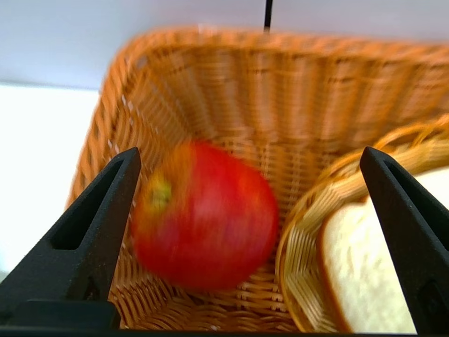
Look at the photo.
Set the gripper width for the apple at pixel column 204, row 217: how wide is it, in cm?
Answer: about 7.3 cm
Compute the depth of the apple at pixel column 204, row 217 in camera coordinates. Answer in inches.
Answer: about 5.5 in
